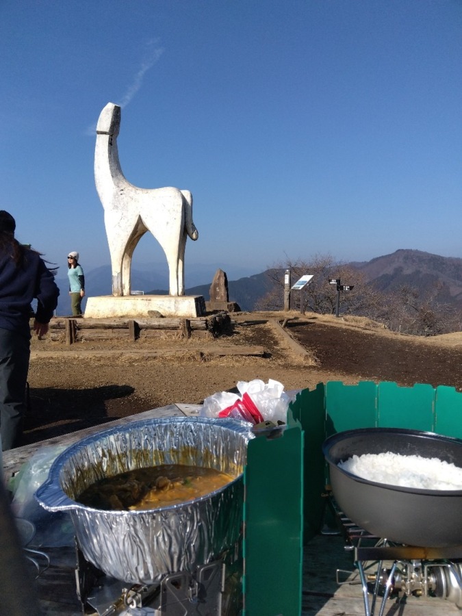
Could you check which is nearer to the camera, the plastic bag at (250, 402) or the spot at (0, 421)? the plastic bag at (250, 402)
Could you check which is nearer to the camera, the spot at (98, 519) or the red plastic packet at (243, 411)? the spot at (98, 519)
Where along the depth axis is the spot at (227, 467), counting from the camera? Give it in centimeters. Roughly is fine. 110 centimeters
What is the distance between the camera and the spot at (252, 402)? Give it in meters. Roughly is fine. 1.28 meters
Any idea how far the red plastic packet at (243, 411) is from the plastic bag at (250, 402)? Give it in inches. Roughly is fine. 1 inch
